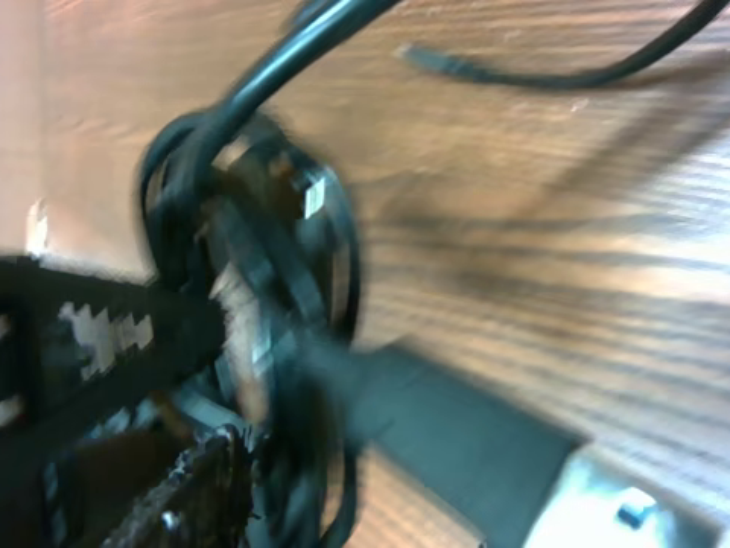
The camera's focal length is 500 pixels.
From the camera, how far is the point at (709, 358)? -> about 13.7cm
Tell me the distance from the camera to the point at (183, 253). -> about 15.7cm
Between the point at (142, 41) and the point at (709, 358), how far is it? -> about 47.2cm
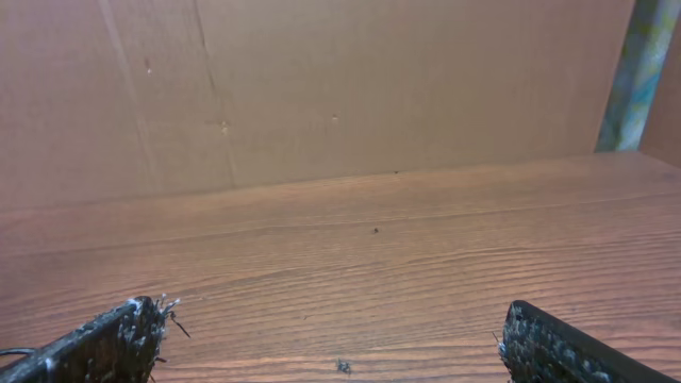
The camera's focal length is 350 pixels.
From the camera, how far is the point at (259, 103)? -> about 57.6cm
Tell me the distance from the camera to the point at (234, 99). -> about 57.2cm
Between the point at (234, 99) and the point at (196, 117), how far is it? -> about 7.5cm
